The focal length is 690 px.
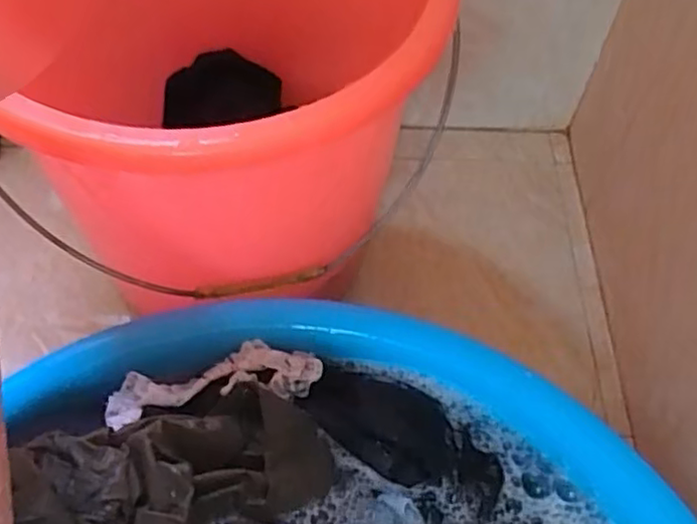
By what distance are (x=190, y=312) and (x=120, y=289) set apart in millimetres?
229

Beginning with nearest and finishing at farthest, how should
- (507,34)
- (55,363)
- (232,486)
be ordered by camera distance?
(232,486), (55,363), (507,34)

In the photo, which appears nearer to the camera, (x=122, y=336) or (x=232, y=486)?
(x=232, y=486)

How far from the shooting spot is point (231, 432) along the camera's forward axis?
0.369 metres

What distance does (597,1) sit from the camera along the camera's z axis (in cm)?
62.6

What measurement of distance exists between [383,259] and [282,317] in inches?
9.29

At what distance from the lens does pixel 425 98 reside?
0.716m

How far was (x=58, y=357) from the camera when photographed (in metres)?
0.406

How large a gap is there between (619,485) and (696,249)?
20.2cm

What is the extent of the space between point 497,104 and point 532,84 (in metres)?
0.041

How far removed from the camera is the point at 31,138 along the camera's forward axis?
0.333 meters

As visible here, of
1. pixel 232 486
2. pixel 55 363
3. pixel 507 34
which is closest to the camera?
pixel 232 486

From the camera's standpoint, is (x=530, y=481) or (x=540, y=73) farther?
(x=540, y=73)

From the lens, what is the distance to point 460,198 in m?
0.685

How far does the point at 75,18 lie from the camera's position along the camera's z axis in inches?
25.99

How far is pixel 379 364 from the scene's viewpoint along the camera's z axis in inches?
16.86

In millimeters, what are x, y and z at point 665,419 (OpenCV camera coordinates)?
(228, 114, 506)

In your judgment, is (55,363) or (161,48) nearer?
(55,363)

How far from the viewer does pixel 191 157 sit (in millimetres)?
331

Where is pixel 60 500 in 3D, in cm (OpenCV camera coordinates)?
(-13.7, 11.4, 32.1)

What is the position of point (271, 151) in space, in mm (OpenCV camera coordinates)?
(-39, -54, 340)

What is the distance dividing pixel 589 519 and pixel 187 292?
0.283 m

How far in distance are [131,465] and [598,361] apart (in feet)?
1.410
